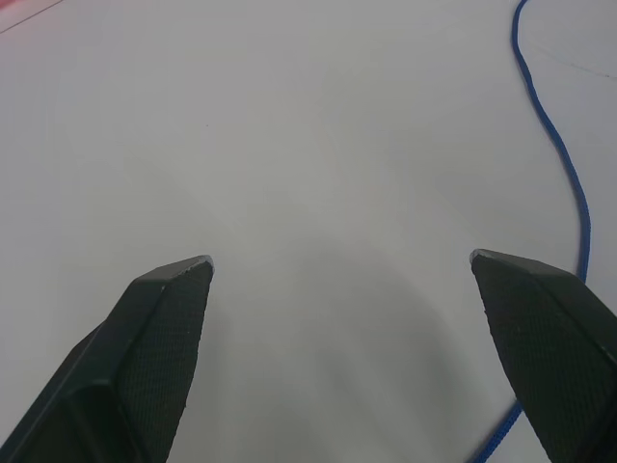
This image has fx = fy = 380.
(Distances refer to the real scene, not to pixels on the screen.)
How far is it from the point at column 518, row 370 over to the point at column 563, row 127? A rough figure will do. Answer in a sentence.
The distance separating the point at column 518, row 370 and the point at column 563, row 127 is roughly 13 centimeters.

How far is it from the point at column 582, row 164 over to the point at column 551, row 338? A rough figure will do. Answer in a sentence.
The distance separating the point at column 582, row 164 and the point at column 551, row 338 is roughly 12 centimeters.

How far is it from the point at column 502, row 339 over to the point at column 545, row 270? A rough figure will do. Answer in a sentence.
The distance separating the point at column 502, row 339 and the point at column 545, row 270 is roughly 2 centimeters.

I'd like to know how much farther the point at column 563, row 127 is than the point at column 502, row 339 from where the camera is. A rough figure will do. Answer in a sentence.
Seen from the camera, the point at column 563, row 127 lies further off than the point at column 502, row 339 by about 8 centimeters.

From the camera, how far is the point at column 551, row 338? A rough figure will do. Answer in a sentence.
Seen from the camera, the point at column 551, row 338 lies at a depth of 7 centimeters.

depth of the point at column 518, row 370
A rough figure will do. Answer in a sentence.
The camera depth at the point at column 518, row 370 is 8 centimeters.

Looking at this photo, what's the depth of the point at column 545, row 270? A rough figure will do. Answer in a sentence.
The depth of the point at column 545, row 270 is 8 centimeters.

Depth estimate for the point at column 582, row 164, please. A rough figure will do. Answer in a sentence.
The point at column 582, row 164 sits 15 centimeters from the camera.

